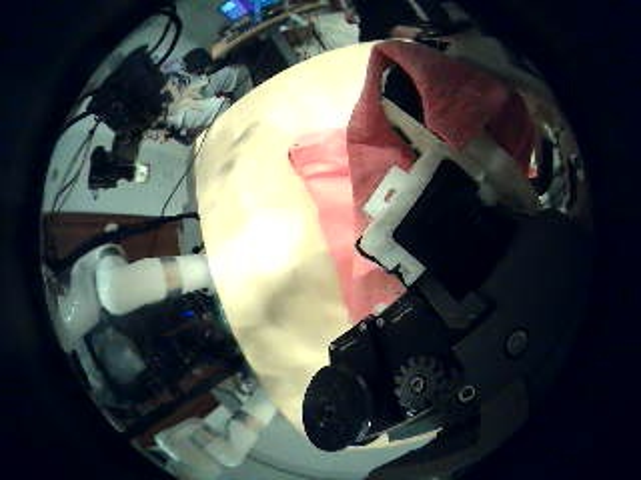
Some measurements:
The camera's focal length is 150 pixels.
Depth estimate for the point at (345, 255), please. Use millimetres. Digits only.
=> 205
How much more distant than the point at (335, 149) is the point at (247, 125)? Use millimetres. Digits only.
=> 79
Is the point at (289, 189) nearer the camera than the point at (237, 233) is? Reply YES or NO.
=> YES
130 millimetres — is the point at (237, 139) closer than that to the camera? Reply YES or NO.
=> NO
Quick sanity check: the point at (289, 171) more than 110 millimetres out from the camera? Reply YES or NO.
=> YES
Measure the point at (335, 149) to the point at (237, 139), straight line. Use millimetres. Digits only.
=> 252
